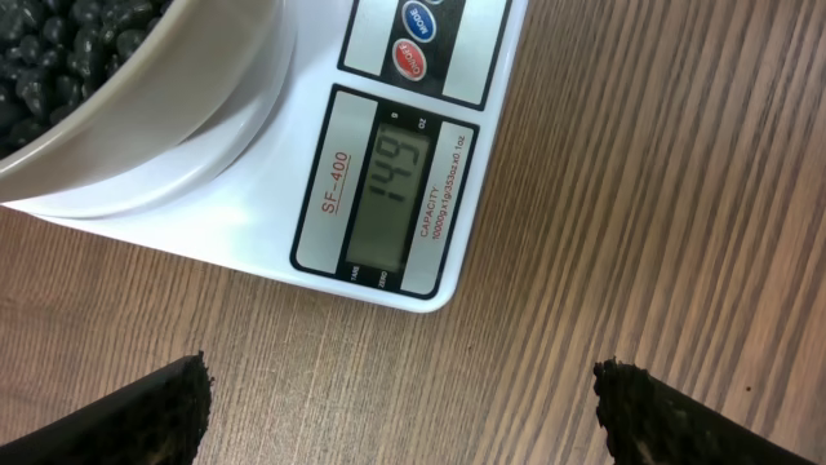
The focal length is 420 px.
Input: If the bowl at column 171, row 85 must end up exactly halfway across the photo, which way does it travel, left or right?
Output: Right
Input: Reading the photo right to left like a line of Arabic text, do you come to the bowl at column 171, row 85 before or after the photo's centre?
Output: After
